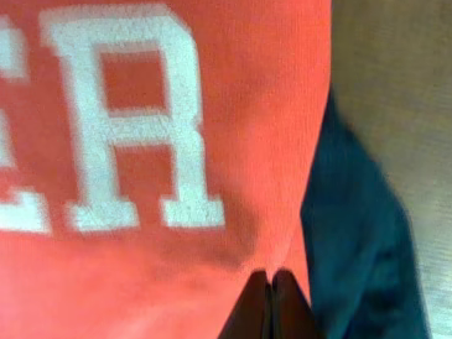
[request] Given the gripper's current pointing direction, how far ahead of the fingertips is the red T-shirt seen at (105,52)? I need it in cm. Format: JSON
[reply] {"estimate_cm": 2.3}
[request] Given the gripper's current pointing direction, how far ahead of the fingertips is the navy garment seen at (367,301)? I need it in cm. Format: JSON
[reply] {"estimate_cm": 1.9}
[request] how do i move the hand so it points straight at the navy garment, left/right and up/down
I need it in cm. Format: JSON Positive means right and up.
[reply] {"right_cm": 2.9, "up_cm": -2.4}
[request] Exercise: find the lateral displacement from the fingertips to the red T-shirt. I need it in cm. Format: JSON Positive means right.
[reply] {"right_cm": -3.9}
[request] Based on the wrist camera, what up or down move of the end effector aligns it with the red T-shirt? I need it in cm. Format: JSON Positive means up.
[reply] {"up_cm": 5.1}
